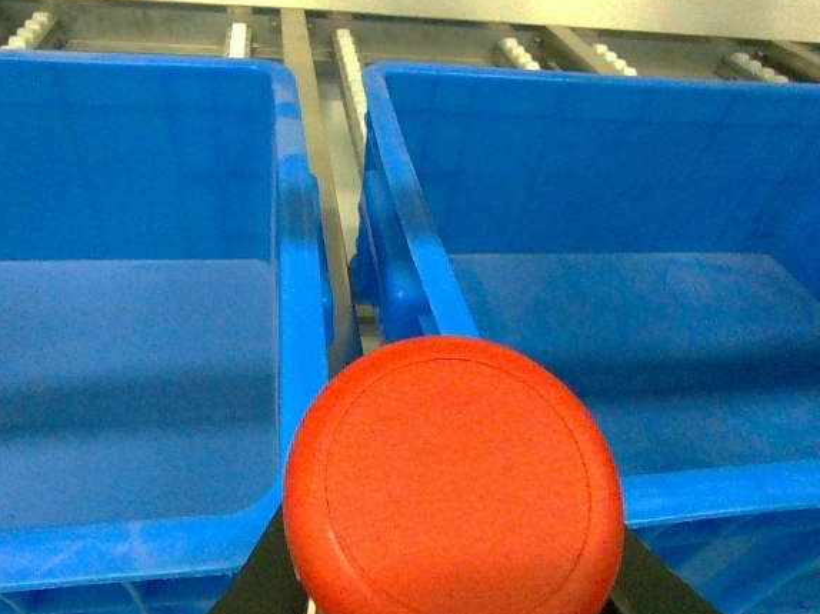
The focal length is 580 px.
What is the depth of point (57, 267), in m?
0.43
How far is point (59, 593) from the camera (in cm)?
14.3
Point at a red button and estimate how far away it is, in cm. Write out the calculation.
Location: (453, 496)
Endpoints: (285, 491), (620, 491)
Size in pixels = 620 - 285 = 335 px
Real size: about 3.6 cm
Distance = focal length * real size / size in pixels = 580 * 3.6 / 335 = 6.2 cm
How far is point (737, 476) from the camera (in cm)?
17.2
